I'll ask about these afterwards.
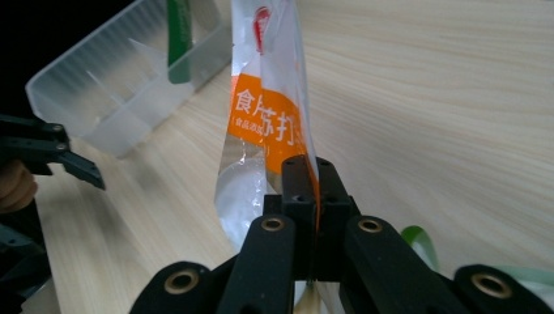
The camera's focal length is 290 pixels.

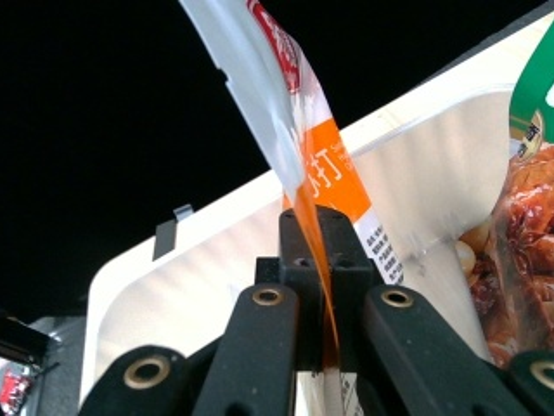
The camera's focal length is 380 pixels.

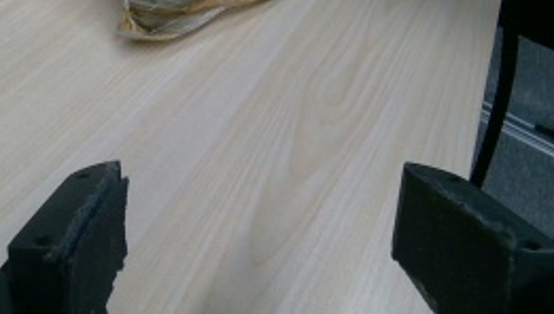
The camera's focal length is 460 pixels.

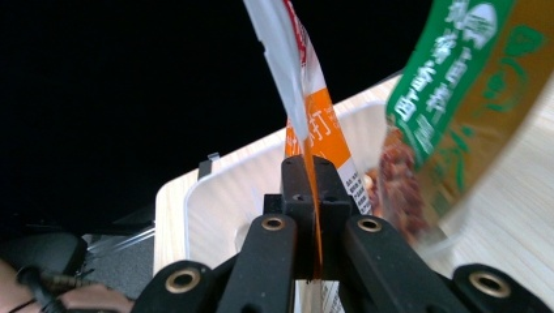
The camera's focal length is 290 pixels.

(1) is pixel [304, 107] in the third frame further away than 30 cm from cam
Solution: no
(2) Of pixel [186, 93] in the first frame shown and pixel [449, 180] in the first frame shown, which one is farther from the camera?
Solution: pixel [186, 93] in the first frame shown
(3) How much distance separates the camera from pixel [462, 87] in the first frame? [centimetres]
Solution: 23.2
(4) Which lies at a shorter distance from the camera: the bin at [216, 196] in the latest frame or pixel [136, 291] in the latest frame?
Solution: bin at [216, 196] in the latest frame
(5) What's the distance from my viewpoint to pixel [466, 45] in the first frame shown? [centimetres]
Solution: 25.8
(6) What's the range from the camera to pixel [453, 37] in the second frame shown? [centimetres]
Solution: 94.4
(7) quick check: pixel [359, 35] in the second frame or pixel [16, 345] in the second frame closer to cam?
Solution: pixel [359, 35] in the second frame
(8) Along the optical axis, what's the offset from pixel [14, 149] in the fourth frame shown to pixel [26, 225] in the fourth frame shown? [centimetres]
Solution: 19.1
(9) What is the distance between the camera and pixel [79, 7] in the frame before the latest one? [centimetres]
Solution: 21.6
